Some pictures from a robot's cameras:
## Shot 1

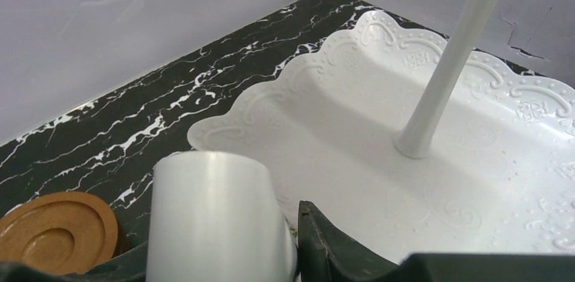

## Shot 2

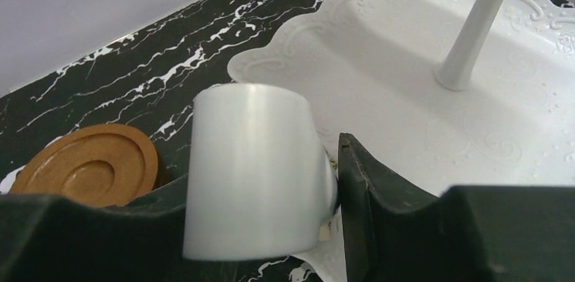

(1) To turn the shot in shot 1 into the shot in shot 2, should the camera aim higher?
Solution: no
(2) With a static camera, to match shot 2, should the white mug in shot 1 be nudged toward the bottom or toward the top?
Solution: toward the top
